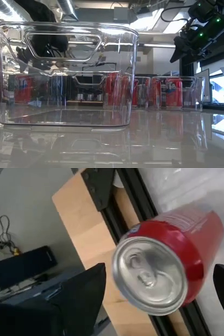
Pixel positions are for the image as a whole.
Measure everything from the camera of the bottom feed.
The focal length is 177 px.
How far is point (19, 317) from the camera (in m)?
0.043
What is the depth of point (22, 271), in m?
1.652
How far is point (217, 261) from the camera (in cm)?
21.0
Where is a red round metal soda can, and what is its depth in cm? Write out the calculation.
Position in the image: (167, 262)
Endpoints: (124, 235), (207, 272)
Apparent size = sqrt((207 - 124)^2 + (272 - 235)^2) = 91 px
Real size: about 5.8 cm
Distance from the camera = focal length * real size / apparent size = 177 * 5.8 / 91 = 11.3 cm
